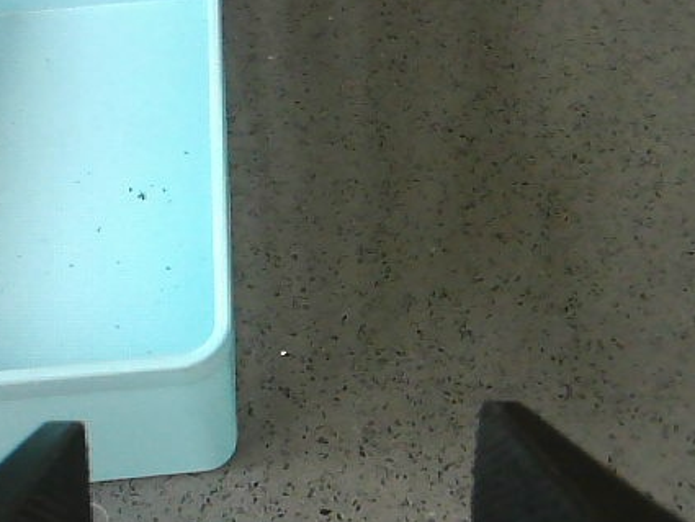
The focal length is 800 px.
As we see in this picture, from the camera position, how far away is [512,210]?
38.8cm

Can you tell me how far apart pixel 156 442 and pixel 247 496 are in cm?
5.2

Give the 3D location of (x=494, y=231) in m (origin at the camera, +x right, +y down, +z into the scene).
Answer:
(0.069, -0.014, 0.381)

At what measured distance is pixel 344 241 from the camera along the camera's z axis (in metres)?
0.38

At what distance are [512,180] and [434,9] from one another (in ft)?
0.45

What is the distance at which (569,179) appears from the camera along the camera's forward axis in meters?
0.40

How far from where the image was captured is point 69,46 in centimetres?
46.0

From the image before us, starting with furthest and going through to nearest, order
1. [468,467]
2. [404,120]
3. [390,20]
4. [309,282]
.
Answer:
[390,20] > [404,120] > [309,282] > [468,467]

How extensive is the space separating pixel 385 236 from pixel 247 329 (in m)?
0.08

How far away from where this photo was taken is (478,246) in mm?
376

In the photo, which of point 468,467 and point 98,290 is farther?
point 98,290

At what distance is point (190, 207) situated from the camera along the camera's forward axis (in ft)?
1.27

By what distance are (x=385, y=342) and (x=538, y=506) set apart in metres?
0.25

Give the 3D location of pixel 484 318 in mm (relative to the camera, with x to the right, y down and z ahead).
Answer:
(60, 25, 353)

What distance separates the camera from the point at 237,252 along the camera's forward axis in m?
0.38

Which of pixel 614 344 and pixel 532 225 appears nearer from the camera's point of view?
pixel 614 344

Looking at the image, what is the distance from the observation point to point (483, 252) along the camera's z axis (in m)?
0.37
